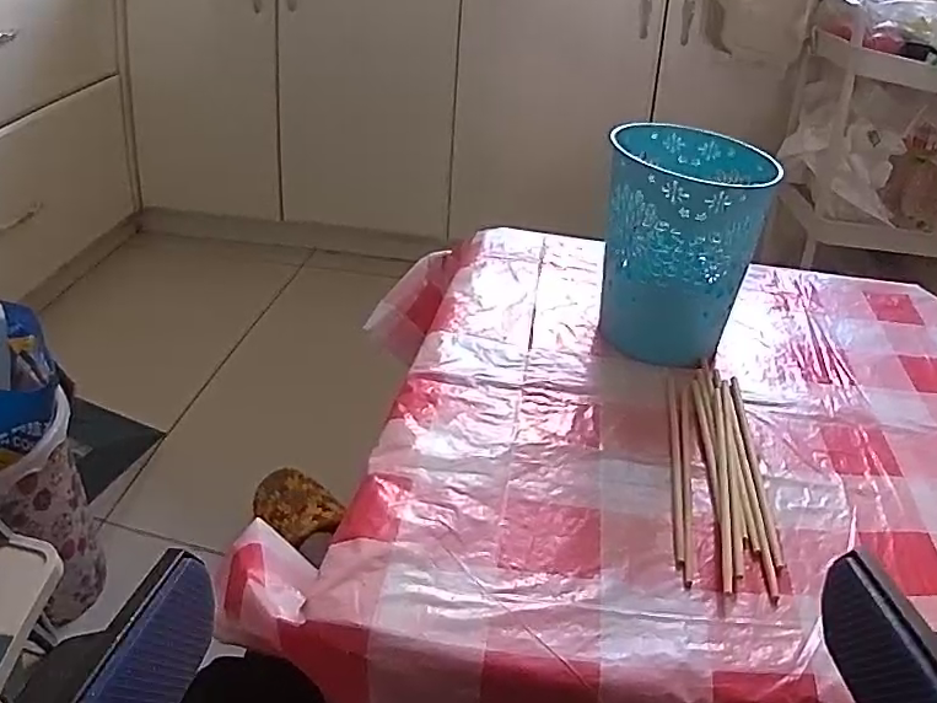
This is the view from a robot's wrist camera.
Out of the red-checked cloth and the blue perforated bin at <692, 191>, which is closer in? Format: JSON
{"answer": "red-checked cloth"}
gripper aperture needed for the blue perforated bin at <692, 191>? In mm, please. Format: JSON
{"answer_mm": 107}
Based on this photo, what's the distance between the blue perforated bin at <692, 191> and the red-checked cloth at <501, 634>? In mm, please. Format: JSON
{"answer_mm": 309}
